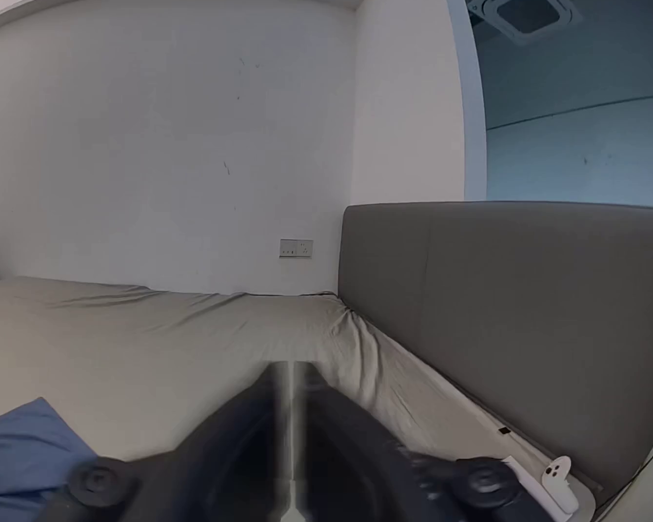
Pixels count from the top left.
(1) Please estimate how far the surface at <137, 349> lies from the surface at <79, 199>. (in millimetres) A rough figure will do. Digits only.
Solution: 991
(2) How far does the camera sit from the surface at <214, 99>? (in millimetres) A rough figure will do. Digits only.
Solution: 1191
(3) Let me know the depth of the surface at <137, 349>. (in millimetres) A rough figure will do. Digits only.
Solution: 681
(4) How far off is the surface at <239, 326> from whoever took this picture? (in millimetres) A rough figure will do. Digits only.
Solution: 1000
